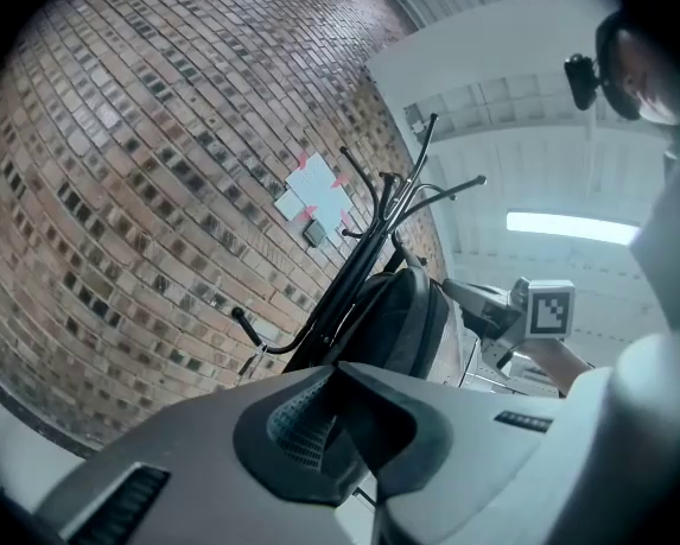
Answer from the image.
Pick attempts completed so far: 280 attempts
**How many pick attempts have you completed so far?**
I have completed 280 pick attempts so far.

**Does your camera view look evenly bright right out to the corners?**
No, the corners of the view are dark.

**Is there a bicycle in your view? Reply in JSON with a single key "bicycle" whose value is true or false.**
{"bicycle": false}

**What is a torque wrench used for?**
A torque wrench is used to tighten a bolt or nut to a specific torque.

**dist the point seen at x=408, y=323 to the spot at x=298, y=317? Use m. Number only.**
0.590

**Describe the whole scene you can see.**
I see an indoor space with a brick wall, a white ceiling and a bright light fixture, all tilted and curved by a wide-angle lens. A dark coat stand with several hooked arms is in front of the wall, where some pale sheets are stuck up with pinkish tape. Part of a person is visible on the right, along with a device carrying a black-and-white square marker, and grey gripper parts fill the bottom of the view.

